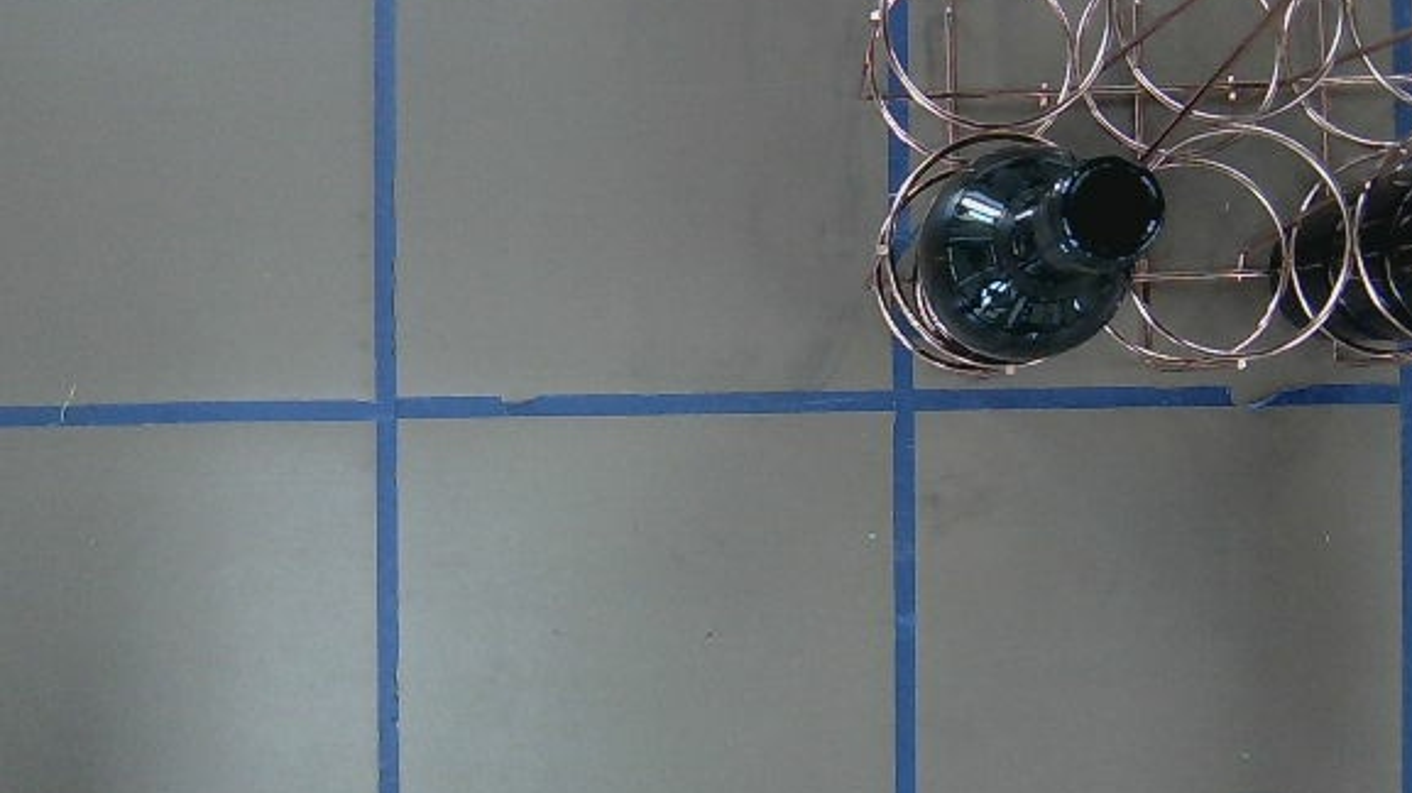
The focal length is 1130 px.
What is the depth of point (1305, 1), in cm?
53.0
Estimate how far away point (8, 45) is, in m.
0.536
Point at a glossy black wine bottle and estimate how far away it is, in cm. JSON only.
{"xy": [1036, 231], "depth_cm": 30.2}
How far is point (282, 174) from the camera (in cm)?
53.5
